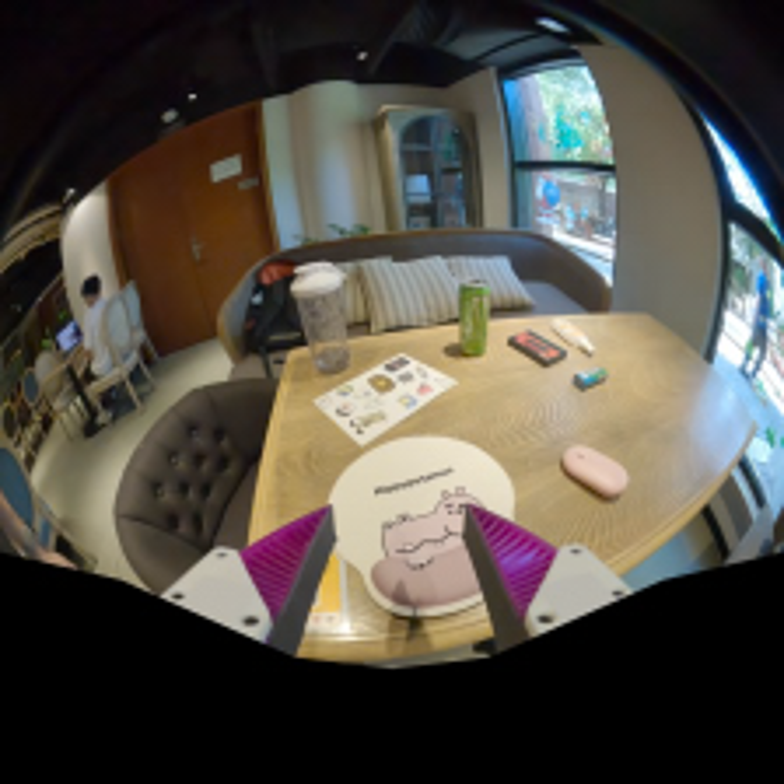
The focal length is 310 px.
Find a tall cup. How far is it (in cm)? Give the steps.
Position in the image: (323, 313)
Edges: (303, 319), (345, 317)
Apparent span = sqrt((345 - 303)^2 + (319 - 317)^2) = 42 px
Actual span: about 7.7 cm
Distance from the camera = focal length * actual span / apparent span = 310 * 7.7 / 42 = 56.8 cm
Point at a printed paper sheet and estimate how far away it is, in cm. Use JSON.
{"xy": [379, 397], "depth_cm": 53.0}
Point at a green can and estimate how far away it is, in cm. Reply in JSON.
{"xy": [474, 320], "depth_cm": 56.1}
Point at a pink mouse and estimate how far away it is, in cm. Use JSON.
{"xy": [596, 470], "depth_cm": 32.6}
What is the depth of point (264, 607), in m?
0.067
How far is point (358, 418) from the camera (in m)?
0.493
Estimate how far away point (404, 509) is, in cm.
34.6
